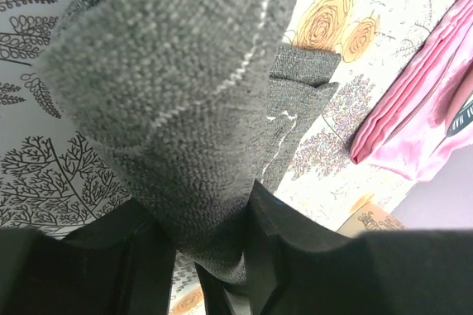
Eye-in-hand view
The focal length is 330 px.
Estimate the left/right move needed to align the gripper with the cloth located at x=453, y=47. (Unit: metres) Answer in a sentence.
Seen from the wrist camera, the cloth located at x=453, y=47 is offset from the fingertips by 0.185 m to the right.
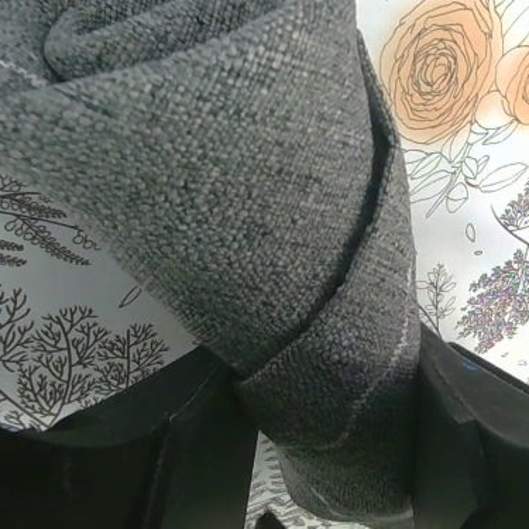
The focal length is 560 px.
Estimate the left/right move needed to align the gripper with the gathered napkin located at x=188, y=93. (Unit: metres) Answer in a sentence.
Seen from the wrist camera, the gathered napkin located at x=188, y=93 is offset from the fingertips by 0.018 m to the left.
